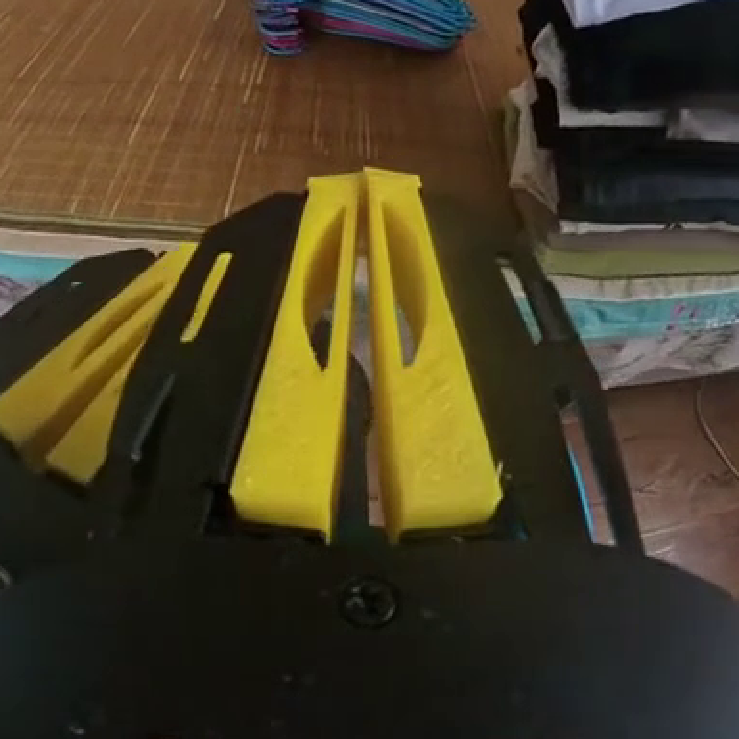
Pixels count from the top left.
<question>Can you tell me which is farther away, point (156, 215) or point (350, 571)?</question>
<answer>point (156, 215)</answer>
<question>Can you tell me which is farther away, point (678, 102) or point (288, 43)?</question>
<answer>point (288, 43)</answer>
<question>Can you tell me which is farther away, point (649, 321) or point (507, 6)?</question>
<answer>point (507, 6)</answer>
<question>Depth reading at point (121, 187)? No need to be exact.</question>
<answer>616 mm</answer>
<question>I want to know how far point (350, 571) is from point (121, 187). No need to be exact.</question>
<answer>684 mm</answer>
